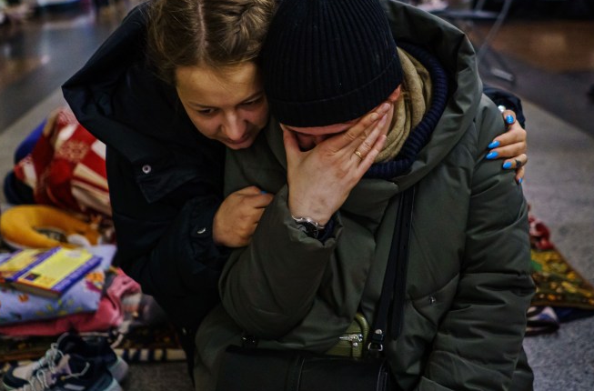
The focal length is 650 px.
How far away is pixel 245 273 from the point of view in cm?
126

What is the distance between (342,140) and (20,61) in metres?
8.03

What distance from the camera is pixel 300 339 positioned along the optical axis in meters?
1.31

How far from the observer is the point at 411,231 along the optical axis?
4.29 ft

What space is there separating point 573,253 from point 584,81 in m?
3.52

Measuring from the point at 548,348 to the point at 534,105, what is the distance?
339cm

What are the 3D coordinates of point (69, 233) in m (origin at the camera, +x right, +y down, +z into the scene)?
(-1.03, 0.17, 2.94)

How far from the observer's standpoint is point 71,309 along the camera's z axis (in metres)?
2.33

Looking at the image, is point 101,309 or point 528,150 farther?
point 528,150

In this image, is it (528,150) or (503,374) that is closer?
(503,374)

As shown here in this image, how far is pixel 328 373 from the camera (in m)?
1.24

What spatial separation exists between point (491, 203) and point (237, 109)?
54 cm

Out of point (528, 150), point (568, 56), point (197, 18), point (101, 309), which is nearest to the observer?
point (197, 18)

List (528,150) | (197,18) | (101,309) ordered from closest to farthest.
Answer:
(197,18) < (101,309) < (528,150)

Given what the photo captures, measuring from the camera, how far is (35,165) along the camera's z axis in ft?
10.1

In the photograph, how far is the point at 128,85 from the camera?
1423 mm

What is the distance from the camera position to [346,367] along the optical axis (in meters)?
1.24

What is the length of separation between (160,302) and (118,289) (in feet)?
3.45

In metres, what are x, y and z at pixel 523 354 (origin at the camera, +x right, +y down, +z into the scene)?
(0.51, 0.36, 1.49)

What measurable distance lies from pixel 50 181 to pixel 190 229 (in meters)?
1.74

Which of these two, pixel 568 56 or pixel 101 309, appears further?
pixel 568 56

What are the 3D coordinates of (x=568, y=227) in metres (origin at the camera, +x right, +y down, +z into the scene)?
(1.26, 0.15, 3.06)

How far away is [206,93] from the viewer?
1228 millimetres
